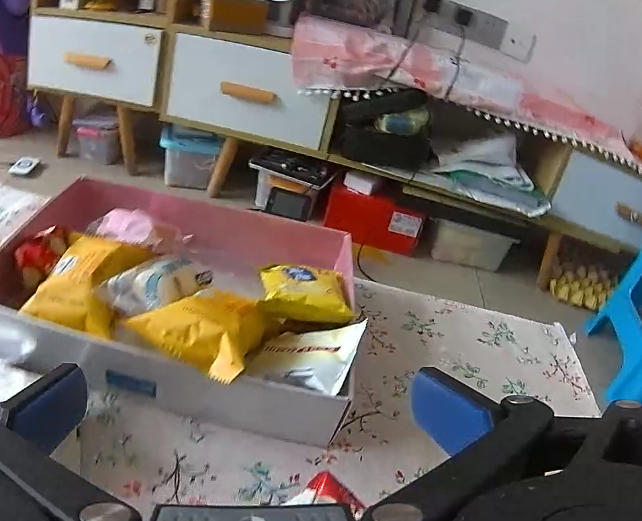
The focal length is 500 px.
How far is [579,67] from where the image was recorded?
3.803ft

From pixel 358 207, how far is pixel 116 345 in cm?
92.8

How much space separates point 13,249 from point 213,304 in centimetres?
16.2

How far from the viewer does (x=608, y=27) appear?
3.564ft

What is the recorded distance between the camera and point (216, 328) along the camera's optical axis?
10.58 inches

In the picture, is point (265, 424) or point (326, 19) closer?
point (265, 424)

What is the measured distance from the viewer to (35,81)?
1.044m

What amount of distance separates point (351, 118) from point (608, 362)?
2.723 ft

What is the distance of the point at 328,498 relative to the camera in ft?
0.738

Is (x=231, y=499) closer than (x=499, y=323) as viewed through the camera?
Yes

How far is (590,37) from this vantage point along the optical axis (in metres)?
1.114

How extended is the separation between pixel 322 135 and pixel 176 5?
0.436 metres

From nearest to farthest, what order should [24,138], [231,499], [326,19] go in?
[231,499]
[326,19]
[24,138]

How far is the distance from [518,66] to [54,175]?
124.5cm

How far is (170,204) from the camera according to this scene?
42.3 centimetres

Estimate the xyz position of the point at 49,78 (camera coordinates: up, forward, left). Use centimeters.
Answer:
(45.2, 103.9, 65.7)

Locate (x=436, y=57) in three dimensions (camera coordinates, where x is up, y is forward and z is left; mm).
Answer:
(445, 1023, -266)

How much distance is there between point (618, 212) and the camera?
1.062 m

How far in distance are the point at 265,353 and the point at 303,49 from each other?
83.3 centimetres

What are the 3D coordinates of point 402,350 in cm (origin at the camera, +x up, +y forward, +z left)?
(-7.2, 39.6, -6.7)

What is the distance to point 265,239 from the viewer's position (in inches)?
17.21

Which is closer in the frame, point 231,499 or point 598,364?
point 231,499

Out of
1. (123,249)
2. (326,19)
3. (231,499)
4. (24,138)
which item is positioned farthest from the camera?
(24,138)
